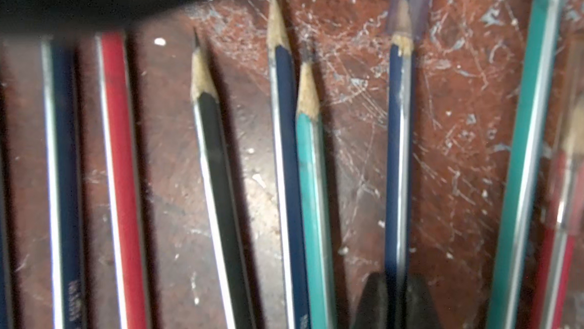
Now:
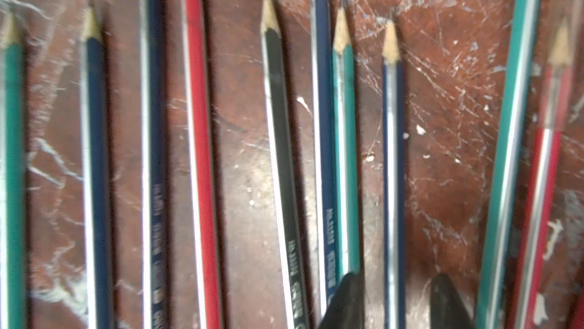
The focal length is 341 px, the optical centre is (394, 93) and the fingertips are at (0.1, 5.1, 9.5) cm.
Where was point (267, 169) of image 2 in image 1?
[213, 262]
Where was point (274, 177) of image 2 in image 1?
[222, 278]
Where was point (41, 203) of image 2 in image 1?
out of view
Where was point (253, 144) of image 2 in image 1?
[197, 230]
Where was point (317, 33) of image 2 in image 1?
[278, 96]
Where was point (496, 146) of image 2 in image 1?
[497, 242]
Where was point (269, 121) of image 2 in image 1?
[209, 205]
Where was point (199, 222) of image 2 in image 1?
[129, 327]
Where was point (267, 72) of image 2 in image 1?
[203, 146]
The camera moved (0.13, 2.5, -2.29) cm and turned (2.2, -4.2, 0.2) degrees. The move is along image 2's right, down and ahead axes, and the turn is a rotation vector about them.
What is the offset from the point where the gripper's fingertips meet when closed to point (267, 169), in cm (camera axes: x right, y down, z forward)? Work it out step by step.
Same point in image 1: (213, 262)
Lens distortion: small
Without the rotation = (213, 262) rotated by (-2.2, 4.2, -0.2) degrees = (241, 273)
Parallax in y = 273 − 169 = 104 px
Pixels from centre = 273 − 93 = 180 px
Depth = (focal length × move down − pixels from centre × move ahead) / parallax = (341 × 2.5 − 180 × (-2.29)) / 104 = (852.5 − (-412.2)) / 104 = 1264.7 / 104 = 12.2 cm
Right of the camera ≈ -4.5 cm
Down from the camera ≈ 2.5 cm
From the fingertips = (right, down, depth) − fingertips = (-4.5, 2.5, 12.2) − (0.1, 5.1, 9.5) = (-4.6, -2.6, 2.7) cm
Between the fingers? no
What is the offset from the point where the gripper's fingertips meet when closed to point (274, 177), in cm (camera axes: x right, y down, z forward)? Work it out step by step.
Same point in image 1: (222, 278)
Lens distortion: small
Without the rotation = (222, 278) rotated by (-2.2, 4.2, -0.2) degrees = (250, 289)
Parallax in y = 289 − 177 = 112 px
Pixels from centre = 289 − 93 = 196 px
Depth = (focal length × move down − pixels from centre × move ahead) / parallax = (341 × 2.5 − 196 × (-2.29)) / 112 = (852.5 − (-448.84)) / 112 = 1301.34 / 112 = 11.6 cm
Right of the camera ≈ -4.1 cm
Down from the camera ≈ 2.7 cm
From the fingertips = (right, down, depth) − fingertips = (-4.1, 2.7, 11.6) − (0.1, 5.1, 9.5) = (-4.2, -2.4, 2.1) cm
Between the fingers? no
